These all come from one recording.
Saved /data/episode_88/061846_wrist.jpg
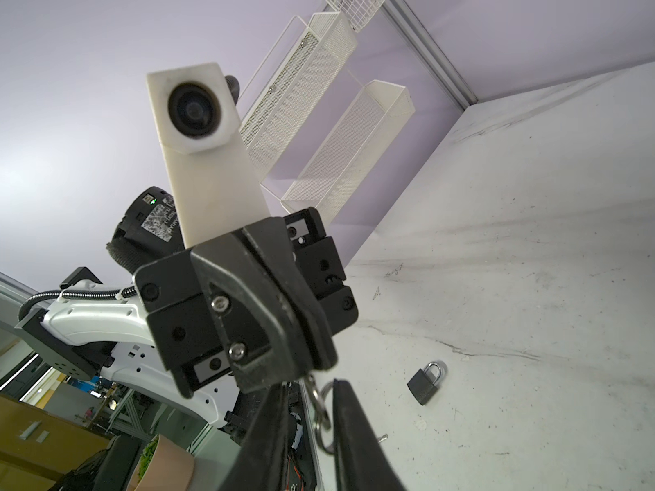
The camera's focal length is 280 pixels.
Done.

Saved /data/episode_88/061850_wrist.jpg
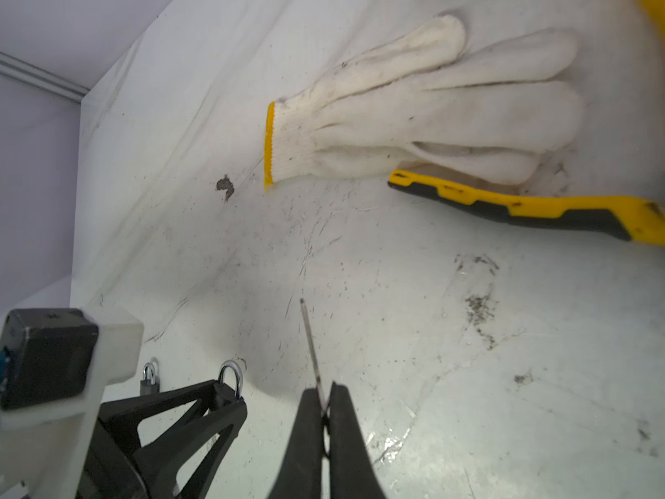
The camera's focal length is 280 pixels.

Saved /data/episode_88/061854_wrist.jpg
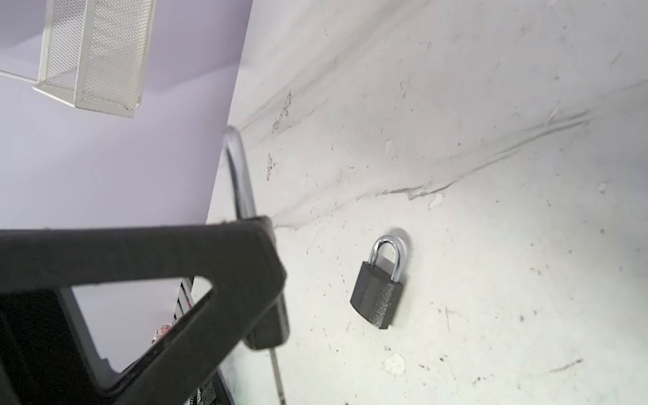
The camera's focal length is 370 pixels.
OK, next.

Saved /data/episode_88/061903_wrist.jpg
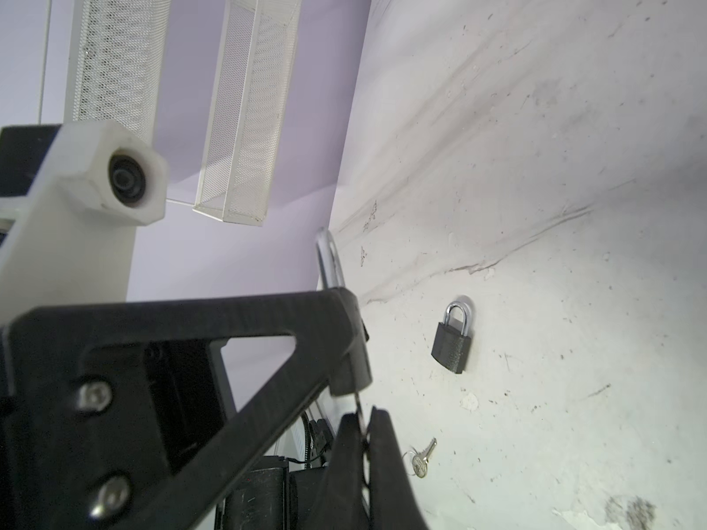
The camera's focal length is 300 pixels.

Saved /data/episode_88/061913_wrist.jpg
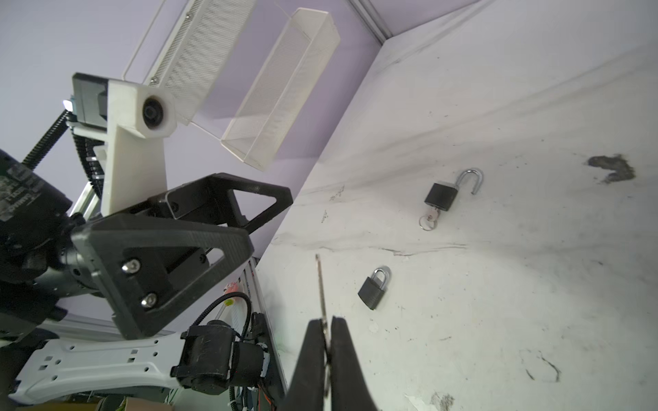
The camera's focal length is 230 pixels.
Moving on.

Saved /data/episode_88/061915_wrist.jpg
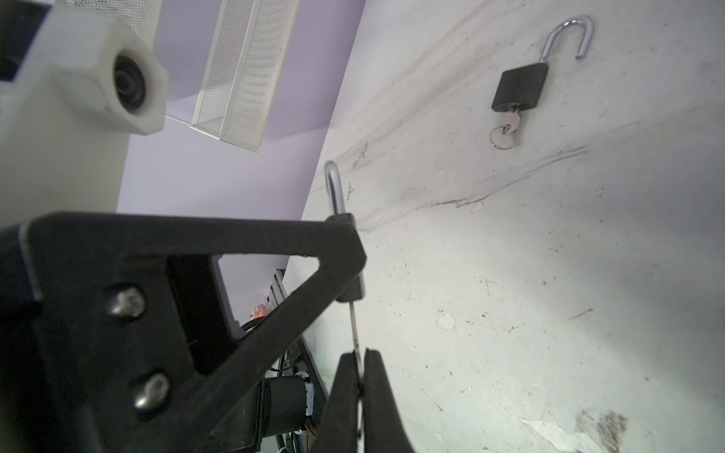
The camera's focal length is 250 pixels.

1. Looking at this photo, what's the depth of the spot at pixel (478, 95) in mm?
236
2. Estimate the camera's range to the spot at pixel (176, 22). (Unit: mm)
414
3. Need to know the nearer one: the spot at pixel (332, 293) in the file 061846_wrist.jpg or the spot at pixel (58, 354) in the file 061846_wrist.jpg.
spot at pixel (332, 293) in the file 061846_wrist.jpg
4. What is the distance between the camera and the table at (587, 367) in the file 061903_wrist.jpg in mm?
161
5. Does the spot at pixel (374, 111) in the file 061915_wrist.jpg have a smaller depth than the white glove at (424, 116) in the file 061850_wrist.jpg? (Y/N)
N
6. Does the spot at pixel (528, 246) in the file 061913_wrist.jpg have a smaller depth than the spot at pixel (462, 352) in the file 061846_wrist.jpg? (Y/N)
Y
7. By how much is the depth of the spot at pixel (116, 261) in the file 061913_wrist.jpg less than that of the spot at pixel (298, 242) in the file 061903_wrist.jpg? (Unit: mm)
500
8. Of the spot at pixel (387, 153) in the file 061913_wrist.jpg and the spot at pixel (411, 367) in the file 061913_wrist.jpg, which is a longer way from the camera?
spot at pixel (387, 153) in the file 061913_wrist.jpg
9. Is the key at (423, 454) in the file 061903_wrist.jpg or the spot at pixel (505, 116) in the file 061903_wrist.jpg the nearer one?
spot at pixel (505, 116) in the file 061903_wrist.jpg
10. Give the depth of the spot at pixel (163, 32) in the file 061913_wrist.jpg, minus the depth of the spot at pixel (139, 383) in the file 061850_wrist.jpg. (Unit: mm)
85
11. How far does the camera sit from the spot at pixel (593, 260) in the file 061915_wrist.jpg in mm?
145
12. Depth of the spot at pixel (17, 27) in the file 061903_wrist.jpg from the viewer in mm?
399
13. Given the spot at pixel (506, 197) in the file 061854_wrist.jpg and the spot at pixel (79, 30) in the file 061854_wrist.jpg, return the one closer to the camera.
spot at pixel (506, 197) in the file 061854_wrist.jpg
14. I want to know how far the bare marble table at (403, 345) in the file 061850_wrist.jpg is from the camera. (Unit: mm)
182
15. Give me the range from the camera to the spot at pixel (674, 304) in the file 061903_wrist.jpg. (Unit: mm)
133
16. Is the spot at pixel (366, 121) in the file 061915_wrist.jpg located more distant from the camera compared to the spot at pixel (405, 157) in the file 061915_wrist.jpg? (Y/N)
Y
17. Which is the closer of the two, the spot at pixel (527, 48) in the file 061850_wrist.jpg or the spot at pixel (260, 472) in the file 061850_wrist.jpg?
spot at pixel (527, 48) in the file 061850_wrist.jpg
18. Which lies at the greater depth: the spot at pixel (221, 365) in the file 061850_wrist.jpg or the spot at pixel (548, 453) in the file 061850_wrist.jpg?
spot at pixel (221, 365) in the file 061850_wrist.jpg
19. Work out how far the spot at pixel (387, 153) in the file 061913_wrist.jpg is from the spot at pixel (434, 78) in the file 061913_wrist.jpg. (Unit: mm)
150
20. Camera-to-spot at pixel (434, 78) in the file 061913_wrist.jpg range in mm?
418
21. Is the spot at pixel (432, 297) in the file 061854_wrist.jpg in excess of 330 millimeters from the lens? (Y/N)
N
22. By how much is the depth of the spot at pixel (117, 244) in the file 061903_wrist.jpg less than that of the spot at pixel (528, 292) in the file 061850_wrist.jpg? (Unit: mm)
22
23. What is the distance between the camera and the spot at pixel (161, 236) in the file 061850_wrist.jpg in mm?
361
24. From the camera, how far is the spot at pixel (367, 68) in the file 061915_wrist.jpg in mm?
441
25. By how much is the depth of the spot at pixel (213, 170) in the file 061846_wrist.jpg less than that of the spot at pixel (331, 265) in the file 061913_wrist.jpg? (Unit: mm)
283
